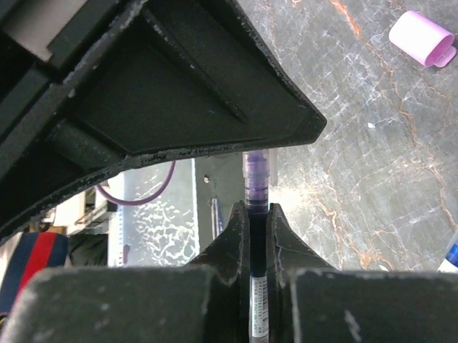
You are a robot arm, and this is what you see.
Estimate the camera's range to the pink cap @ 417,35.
8.2 in.
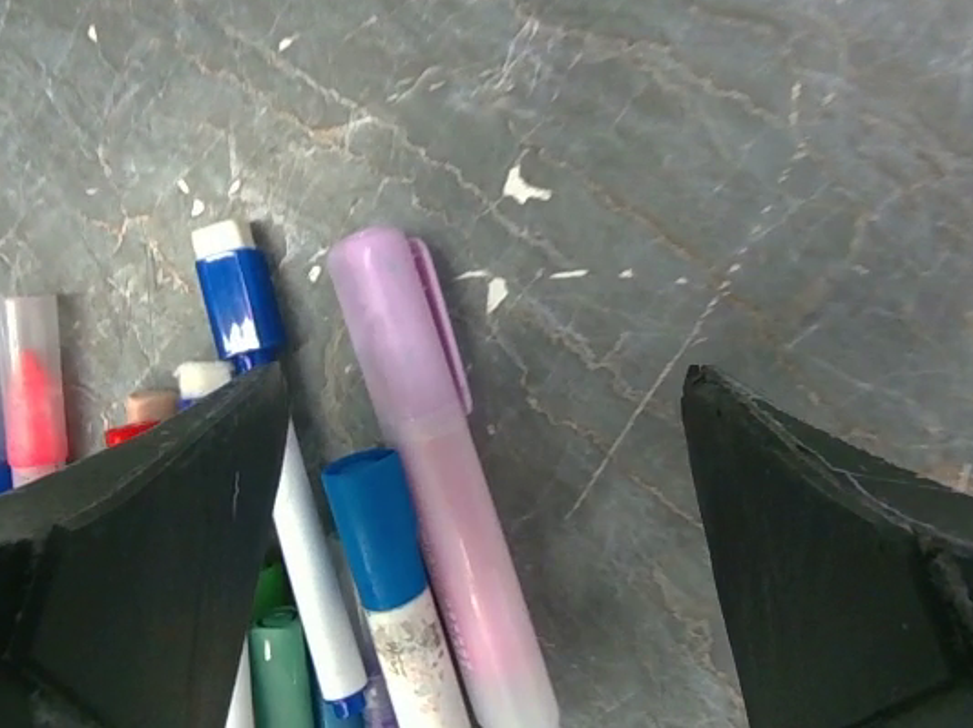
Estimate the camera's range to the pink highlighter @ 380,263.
6.4 in.
